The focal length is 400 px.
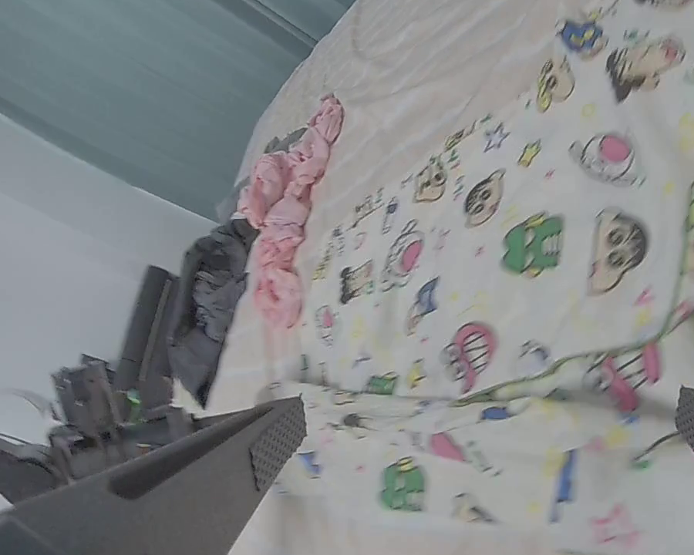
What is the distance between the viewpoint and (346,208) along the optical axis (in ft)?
1.785

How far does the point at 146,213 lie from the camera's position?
264.9 centimetres

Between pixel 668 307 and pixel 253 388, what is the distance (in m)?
0.588

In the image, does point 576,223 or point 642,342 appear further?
point 576,223

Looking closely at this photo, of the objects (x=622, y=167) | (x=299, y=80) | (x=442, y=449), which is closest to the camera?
(x=622, y=167)

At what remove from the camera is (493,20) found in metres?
0.390

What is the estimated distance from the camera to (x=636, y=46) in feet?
0.603

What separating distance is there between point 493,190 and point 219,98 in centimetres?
193.0

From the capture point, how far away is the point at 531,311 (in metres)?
0.242

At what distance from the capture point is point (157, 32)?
1.585 metres

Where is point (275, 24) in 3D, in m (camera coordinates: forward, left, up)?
(1.486, 0.352, 1.006)

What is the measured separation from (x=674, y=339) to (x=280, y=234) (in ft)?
1.924

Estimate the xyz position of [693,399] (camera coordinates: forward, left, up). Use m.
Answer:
(0.067, -0.074, -0.032)

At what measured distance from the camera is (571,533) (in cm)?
17.5

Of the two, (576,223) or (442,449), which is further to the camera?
(442,449)

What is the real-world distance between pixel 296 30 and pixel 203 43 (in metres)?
0.439

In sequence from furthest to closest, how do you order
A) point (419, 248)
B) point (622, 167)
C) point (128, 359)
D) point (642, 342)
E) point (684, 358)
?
1. point (128, 359)
2. point (419, 248)
3. point (622, 167)
4. point (642, 342)
5. point (684, 358)

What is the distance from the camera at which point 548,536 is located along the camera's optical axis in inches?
7.39

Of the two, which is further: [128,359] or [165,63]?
[128,359]

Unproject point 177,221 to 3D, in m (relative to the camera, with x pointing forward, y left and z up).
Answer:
(2.750, 1.162, 0.342)

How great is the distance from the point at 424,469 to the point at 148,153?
2534 millimetres

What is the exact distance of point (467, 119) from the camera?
35.8cm

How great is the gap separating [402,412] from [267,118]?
54.93 inches
